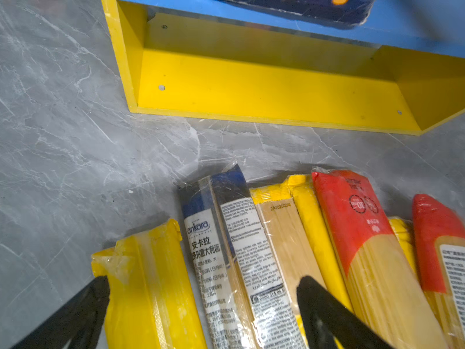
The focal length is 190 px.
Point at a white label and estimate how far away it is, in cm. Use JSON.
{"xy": [279, 333], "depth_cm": 16.9}
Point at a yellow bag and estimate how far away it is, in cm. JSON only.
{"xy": [151, 314], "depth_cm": 16.9}
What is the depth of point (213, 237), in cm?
19.7
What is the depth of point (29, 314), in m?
0.179
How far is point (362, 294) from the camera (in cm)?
18.8
